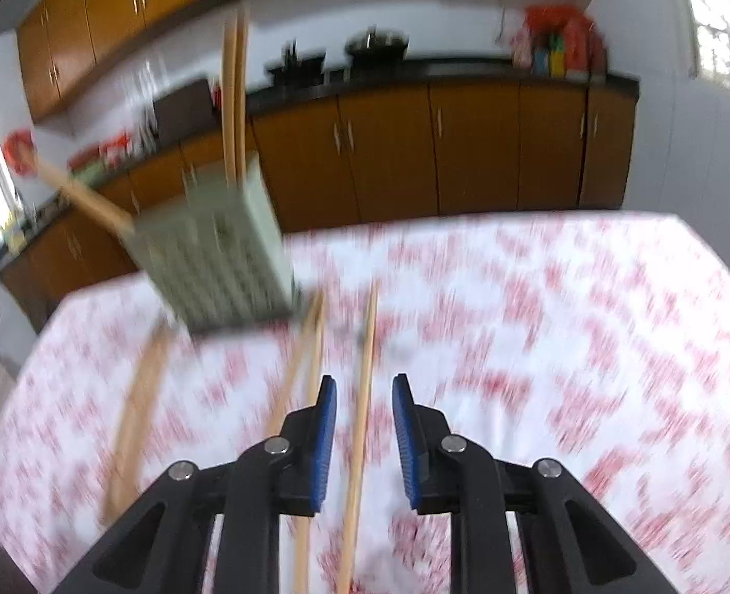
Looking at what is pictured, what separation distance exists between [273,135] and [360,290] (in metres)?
1.158

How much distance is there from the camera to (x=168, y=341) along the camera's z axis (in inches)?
11.86

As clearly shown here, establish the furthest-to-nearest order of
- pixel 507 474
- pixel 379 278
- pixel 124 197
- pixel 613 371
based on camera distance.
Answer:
pixel 124 197 → pixel 379 278 → pixel 613 371 → pixel 507 474

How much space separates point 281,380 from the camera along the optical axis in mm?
243

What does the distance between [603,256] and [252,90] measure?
186.3 cm

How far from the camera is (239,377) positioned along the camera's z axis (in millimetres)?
251

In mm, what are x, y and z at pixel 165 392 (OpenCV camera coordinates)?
(-189, 89, 247)

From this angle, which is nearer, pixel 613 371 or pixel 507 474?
pixel 507 474

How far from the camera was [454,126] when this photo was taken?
3.802 ft

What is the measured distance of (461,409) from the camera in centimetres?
20.1

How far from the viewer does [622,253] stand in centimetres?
29.4

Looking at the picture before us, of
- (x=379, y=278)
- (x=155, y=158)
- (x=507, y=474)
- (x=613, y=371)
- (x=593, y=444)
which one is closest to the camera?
(x=507, y=474)

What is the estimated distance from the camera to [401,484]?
16.9 centimetres

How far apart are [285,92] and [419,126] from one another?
672 mm

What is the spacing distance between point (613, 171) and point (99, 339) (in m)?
2.031

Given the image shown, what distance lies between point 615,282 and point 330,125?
3.939 feet

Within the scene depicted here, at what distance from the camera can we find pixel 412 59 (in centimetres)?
136.8

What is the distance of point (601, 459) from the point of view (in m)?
0.146

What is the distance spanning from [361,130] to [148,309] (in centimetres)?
111.6

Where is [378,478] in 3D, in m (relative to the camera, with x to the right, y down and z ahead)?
(0.008, 0.113, 0.174)

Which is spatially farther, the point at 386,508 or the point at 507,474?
the point at 386,508

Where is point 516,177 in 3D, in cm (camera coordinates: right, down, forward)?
(70.9, -56.5, 129.5)
